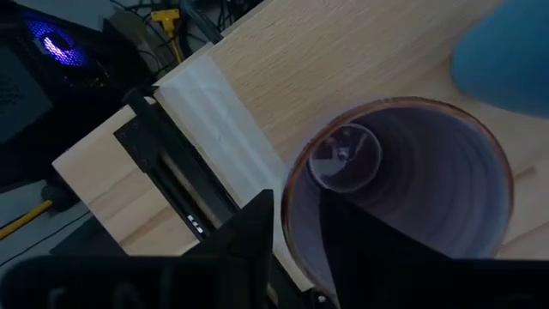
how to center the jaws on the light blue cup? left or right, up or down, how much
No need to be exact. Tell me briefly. I'd say 10 cm right and 5 cm up.
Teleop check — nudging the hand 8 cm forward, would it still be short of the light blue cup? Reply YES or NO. NO
